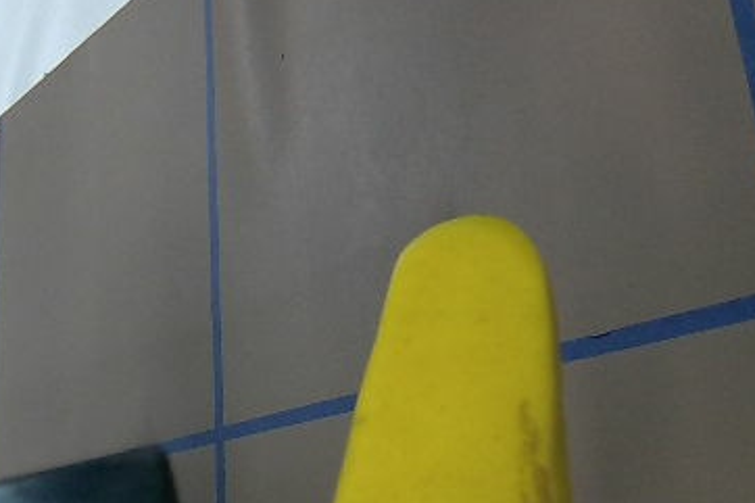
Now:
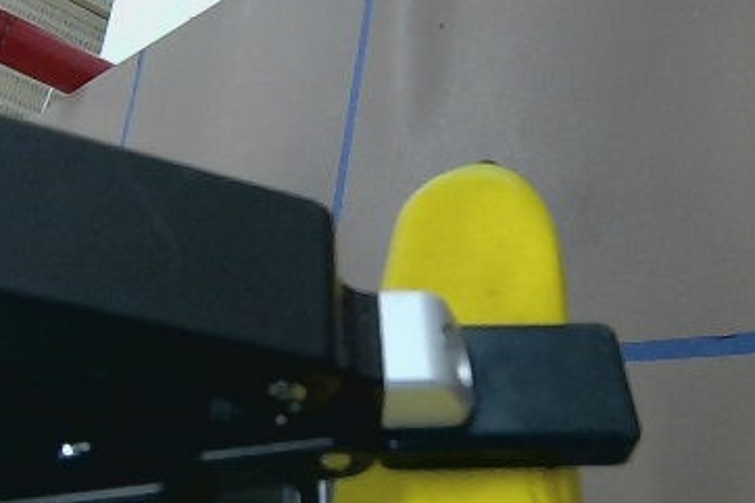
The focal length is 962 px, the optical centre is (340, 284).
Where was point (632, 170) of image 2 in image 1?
[488, 179]
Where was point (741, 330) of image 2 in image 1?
[616, 327]
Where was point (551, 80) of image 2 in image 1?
[396, 98]
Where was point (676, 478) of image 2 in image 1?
[583, 485]
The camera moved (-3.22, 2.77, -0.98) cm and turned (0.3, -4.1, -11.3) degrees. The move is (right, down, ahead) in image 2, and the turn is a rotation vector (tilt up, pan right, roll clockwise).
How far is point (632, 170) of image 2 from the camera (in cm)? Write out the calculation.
Match in image 1: (488, 179)
Lens distortion: small
Corrected for the turn = (488, 179) rotated by (-0.3, 4.1, 11.3) degrees = (576, 221)
Parallax in x = 576 - 632 = -56 px
Pixels from centre = 576 - 340 = 236 px
Depth = (focal length * move right - pixels from centre * move ahead) / parallax = (962 * (-3.22) - 236 * (-0.98)) / (-56) = (-3097.64 - (-231.28)) / (-56) = -2866.36 / (-56) = 51.2 cm
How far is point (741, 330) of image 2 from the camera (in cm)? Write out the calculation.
Match in image 1: (616, 327)
Lens distortion: small
Corrected for the turn = (616, 327) rotated by (-0.3, 4.1, 11.3) degrees = (677, 394)
Parallax in x = 677 - 741 = -64 px
Pixels from centre = 677 - 340 = 337 px
Depth = (focal length * move right - pixels from centre * move ahead) / parallax = (962 * (-3.22) - 337 * (-0.98)) / (-64) = (-3097.64 - (-330.26)) / (-64) = -2767.38 / (-64) = 43.2 cm
